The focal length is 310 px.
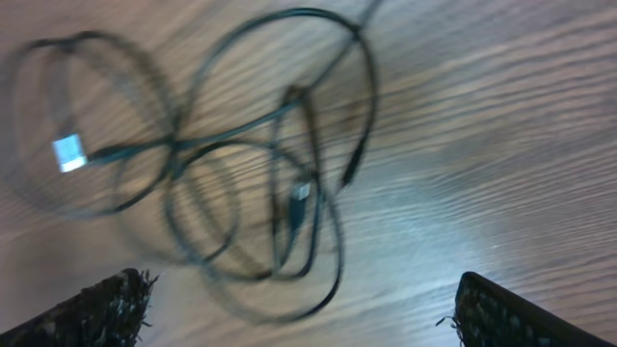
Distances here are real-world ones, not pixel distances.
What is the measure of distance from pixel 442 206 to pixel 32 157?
0.374 m

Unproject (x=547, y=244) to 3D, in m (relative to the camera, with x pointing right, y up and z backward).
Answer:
(0.179, -0.054, -0.230)

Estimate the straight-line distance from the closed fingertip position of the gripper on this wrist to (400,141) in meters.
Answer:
0.158

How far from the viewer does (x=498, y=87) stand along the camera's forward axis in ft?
0.659

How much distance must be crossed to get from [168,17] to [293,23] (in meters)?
0.094

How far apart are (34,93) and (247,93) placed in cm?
19.9

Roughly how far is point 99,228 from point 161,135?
5.24 inches

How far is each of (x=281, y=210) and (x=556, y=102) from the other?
0.207 m

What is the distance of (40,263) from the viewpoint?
34.8 centimetres

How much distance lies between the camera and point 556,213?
0.724ft

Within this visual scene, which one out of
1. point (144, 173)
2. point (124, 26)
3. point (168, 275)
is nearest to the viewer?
point (124, 26)

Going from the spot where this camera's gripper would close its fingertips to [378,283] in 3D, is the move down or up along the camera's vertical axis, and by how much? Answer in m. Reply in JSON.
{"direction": "down", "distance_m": 0.062}

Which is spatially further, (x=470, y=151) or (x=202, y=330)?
(x=202, y=330)

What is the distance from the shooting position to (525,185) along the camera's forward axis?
21.8 cm

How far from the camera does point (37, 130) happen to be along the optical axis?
28.6 cm

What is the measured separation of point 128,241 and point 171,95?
0.525 ft

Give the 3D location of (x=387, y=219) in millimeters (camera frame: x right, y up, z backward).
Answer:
(64, -37, -248)

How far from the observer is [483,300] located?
0.082 meters

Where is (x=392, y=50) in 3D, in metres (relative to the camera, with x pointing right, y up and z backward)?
(0.058, 0.080, -0.206)

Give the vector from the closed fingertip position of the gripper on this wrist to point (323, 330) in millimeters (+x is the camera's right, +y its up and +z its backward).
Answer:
(17, -118, -206)

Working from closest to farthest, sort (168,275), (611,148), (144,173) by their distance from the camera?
1. (611,148)
2. (144,173)
3. (168,275)

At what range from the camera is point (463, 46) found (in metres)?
0.197

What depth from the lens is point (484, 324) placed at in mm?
82

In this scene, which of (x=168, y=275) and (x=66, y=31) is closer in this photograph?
(x=66, y=31)

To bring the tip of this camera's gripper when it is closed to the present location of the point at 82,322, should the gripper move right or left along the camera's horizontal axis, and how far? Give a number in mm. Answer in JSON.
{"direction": "left", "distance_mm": 48}

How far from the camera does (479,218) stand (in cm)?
23.3

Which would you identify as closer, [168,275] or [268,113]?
[268,113]
